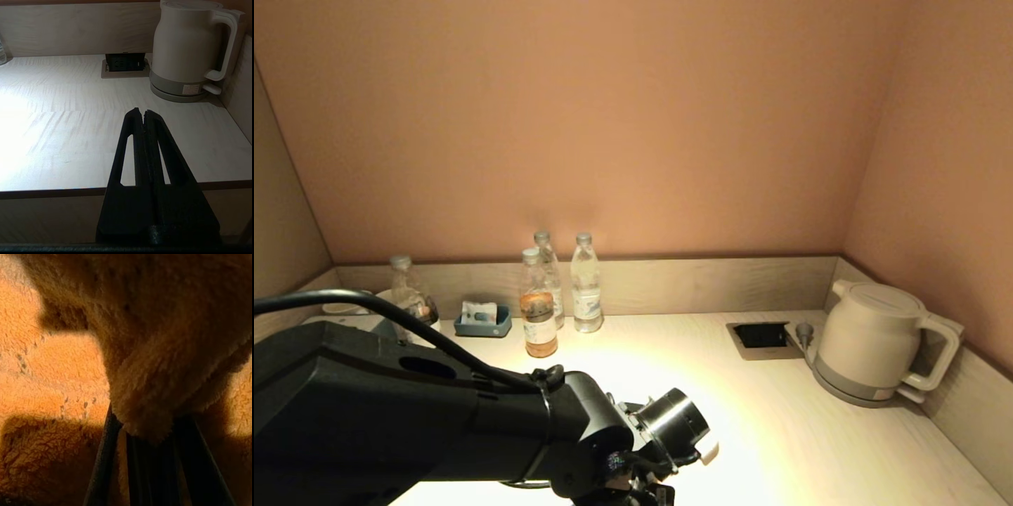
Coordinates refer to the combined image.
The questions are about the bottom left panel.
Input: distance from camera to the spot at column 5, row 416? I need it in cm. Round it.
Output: I'd say 13cm.
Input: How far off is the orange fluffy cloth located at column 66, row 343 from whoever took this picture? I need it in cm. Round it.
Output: About 12cm.
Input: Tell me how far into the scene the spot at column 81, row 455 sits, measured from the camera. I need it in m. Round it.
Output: The depth is 0.13m.
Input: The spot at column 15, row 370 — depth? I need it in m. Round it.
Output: Depth: 0.13m.
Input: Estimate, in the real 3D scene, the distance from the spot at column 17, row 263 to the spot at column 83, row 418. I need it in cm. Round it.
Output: About 5cm apart.
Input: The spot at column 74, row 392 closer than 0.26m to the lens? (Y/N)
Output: Y
